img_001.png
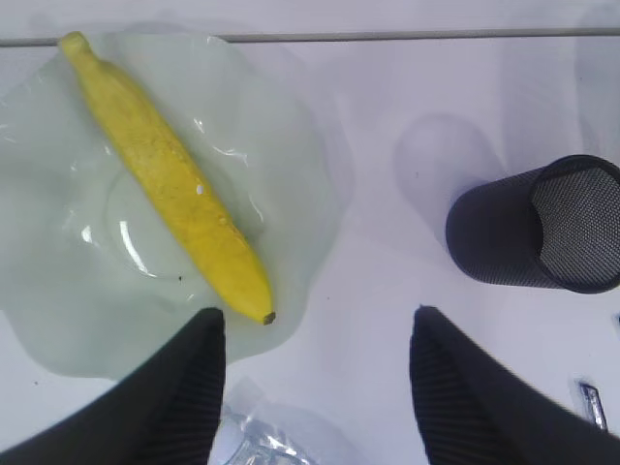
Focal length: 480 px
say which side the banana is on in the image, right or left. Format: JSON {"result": "left"}
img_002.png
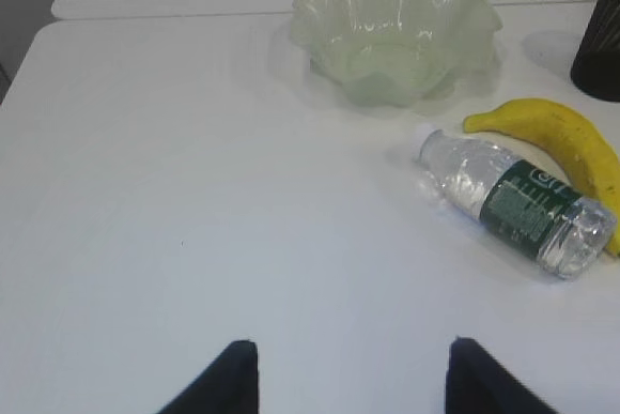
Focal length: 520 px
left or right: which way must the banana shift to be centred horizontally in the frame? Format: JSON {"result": "left"}
